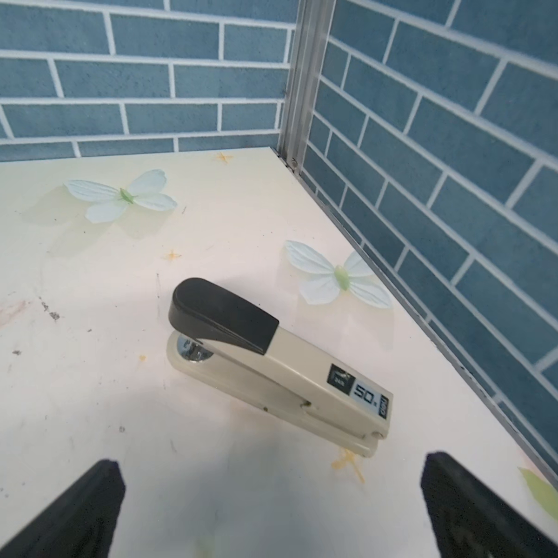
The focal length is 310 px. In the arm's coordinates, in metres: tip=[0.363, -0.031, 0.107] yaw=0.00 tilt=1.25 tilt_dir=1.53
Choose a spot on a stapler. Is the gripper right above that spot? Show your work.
Stapler: pixel (229, 345)
Where the gripper would land: (242, 533)
Gap right in the picture ~ -0.014 m
Gap up in the picture ~ 0.074 m
Picture right, in the arm's axes = (cos(yaw), sin(yaw)) = (cos(0.00), sin(0.00)) = (1.000, 0.000)
Picture up, in the arm's axes = (-sin(yaw), cos(yaw)) = (0.000, 1.000)
Move = gap right * picture right + gap up * picture up = -0.014 * (1.000, 0.000) + 0.074 * (0.000, 1.000) = (-0.014, 0.074) m
Goal = tip + move = (0.363, -0.031) + (-0.014, 0.074) = (0.349, 0.043) m
Length of the move = sqrt((-0.014)**2 + 0.074**2) = 0.075 m
Lined up (within 0.02 m)? 0.075 >= 0.02, so no
